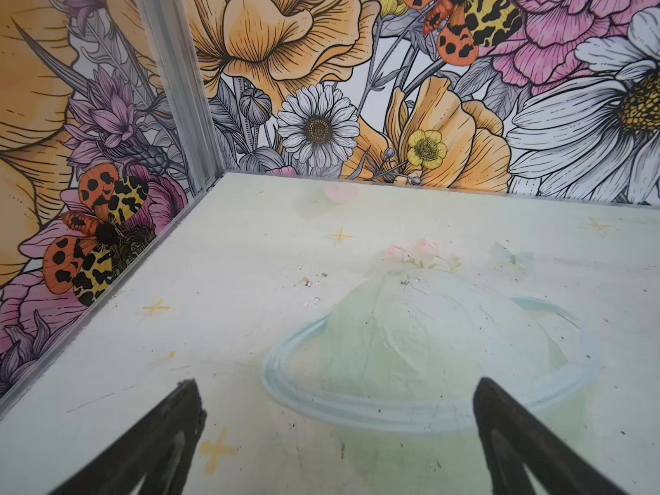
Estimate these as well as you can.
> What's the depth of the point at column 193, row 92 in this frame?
approx. 0.406 m
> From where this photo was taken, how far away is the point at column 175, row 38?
approx. 0.365 m
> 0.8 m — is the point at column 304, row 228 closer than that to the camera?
yes
